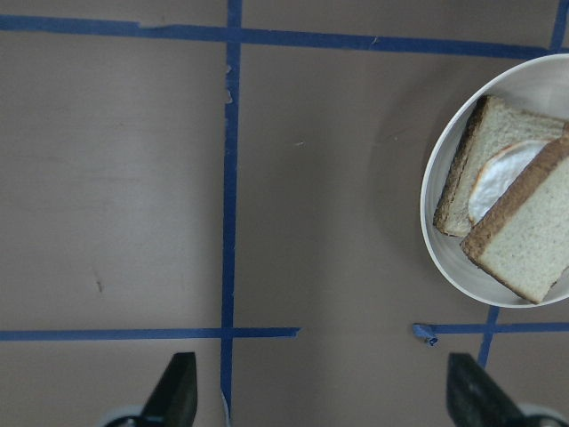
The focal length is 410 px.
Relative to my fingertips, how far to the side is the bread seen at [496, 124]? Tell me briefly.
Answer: 14.0 cm right, more or less.
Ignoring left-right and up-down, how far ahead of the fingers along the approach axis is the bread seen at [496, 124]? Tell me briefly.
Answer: Roughly 15.5 cm ahead of the tips.
